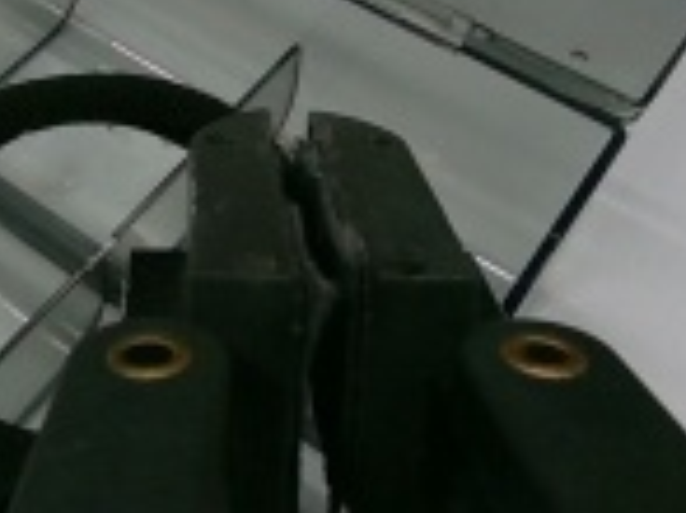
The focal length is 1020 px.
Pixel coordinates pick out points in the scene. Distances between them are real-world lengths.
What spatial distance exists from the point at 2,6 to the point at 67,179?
3.9cm

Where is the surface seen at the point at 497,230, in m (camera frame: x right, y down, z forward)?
(0.029, -0.006, 0.205)

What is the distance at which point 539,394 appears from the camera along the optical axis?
0.068 meters

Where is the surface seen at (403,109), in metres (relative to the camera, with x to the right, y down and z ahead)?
(0.012, -0.032, 0.217)

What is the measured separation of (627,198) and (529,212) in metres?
0.024

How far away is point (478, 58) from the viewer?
0.174 m

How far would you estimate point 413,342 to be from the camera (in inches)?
2.96

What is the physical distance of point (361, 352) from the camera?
2.96 inches

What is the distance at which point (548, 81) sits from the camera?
17.2cm

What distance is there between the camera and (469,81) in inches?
8.82

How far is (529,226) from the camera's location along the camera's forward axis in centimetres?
20.6

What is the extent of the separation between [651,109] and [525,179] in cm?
3.9

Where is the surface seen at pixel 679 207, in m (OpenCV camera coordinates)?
(0.067, -0.011, 0.218)

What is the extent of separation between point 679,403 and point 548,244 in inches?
2.19

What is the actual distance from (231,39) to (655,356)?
0.357 ft

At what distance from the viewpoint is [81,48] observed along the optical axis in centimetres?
22.2

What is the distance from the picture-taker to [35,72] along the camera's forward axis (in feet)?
0.714
